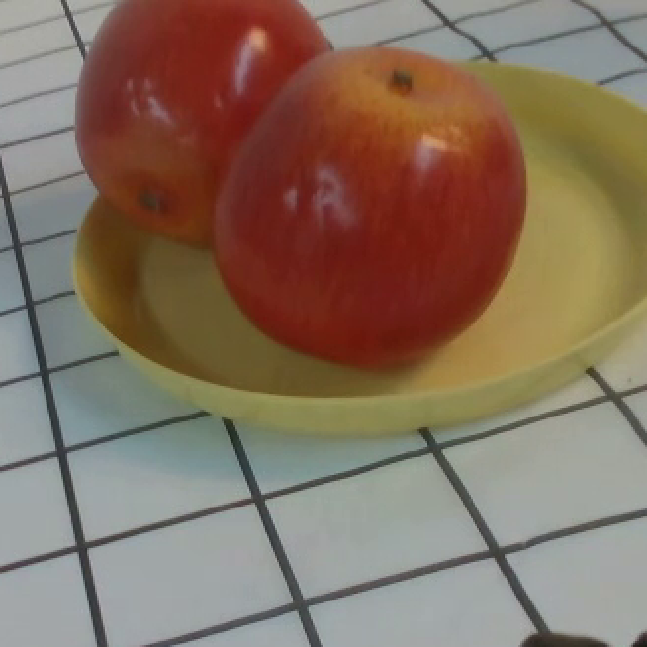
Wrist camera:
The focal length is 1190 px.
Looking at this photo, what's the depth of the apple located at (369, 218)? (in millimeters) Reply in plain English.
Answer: About 288mm.
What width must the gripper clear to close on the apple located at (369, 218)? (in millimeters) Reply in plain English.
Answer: Something like 75mm.
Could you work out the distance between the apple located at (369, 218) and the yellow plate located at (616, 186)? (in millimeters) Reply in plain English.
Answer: I get 122mm.
